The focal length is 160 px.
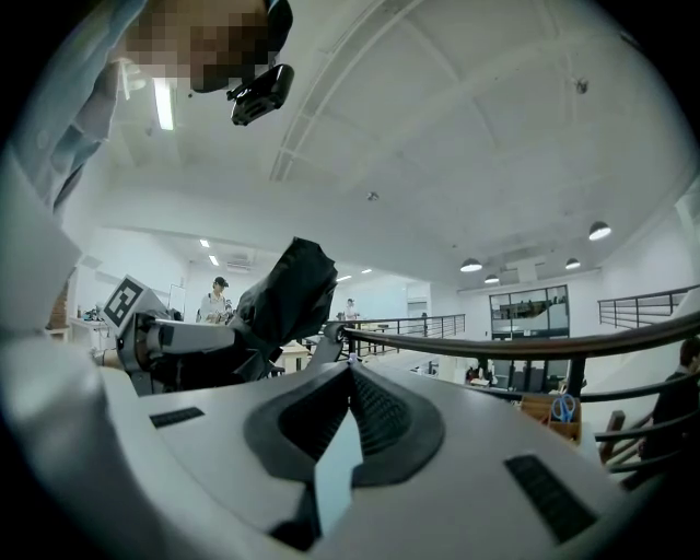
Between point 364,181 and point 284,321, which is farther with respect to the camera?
point 364,181

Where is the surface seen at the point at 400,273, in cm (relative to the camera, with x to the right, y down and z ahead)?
(134.2, -15.7, 443.3)

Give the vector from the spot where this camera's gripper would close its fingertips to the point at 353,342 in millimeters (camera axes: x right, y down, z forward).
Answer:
(23, 488, 1255)

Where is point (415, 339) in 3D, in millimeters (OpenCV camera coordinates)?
(362, 345, 886)

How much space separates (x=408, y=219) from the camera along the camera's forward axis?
377.9 centimetres

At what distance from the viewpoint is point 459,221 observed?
357.2 cm

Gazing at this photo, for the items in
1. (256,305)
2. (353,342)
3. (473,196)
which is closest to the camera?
(256,305)

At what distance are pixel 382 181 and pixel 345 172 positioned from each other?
2.331 feet

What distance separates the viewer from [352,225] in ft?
11.519

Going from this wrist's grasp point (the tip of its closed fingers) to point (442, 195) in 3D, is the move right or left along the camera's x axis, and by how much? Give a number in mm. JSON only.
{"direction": "right", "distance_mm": 1871}

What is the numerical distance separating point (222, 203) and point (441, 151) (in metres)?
3.658

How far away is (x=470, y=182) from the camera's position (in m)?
2.492

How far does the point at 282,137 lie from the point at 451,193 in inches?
125.48

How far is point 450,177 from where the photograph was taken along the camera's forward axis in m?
2.519

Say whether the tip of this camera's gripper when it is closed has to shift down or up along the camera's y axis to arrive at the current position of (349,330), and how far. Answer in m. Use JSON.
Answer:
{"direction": "down", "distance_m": 0.368}

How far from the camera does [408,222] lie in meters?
3.888

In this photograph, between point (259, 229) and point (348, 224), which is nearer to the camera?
point (259, 229)

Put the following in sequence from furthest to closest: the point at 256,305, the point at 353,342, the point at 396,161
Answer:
the point at 396,161 > the point at 353,342 > the point at 256,305

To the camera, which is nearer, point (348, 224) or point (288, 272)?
point (288, 272)

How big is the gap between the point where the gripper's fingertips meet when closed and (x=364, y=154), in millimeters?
3018

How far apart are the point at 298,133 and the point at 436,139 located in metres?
2.043

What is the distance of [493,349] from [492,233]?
4921 millimetres

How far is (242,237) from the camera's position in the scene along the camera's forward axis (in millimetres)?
2385

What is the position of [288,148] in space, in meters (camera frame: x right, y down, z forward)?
(-0.962, -1.986, 2.017)

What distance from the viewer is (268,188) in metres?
2.545

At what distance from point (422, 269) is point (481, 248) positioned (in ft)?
7.202

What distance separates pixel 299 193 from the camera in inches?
111.42
